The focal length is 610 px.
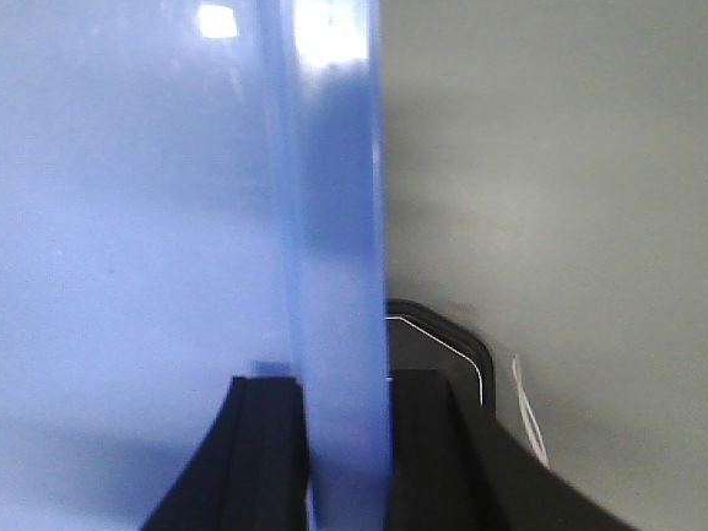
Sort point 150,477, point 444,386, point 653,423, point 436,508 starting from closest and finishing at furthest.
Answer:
point 436,508, point 444,386, point 150,477, point 653,423

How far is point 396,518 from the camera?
3.23 inches

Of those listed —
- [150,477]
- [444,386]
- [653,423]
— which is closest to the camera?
[444,386]

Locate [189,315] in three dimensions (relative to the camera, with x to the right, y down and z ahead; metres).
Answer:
(-0.036, 0.011, 0.134)

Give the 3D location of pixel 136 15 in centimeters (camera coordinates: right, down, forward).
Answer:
(-4.0, -4.7, 11.2)

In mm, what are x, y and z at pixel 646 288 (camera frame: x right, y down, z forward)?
(434, 34, 922)

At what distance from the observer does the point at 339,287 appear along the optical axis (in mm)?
94

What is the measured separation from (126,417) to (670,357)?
94.4 centimetres

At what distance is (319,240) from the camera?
0.093 metres

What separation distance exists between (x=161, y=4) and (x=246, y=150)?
0.030m

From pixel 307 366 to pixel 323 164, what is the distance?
0.032 m

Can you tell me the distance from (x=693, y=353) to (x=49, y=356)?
977 millimetres

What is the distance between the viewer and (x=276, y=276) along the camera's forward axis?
0.419 feet

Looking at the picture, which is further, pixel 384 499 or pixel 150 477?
pixel 150 477

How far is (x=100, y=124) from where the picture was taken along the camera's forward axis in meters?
0.122

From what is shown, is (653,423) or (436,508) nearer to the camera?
(436,508)

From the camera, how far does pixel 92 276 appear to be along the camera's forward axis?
13.3 centimetres

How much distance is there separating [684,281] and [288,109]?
0.980m

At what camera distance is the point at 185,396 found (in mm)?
140

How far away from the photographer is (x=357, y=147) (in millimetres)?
87

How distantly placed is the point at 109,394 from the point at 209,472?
0.068m

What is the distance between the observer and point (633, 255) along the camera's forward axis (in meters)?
0.922

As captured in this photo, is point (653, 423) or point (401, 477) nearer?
point (401, 477)
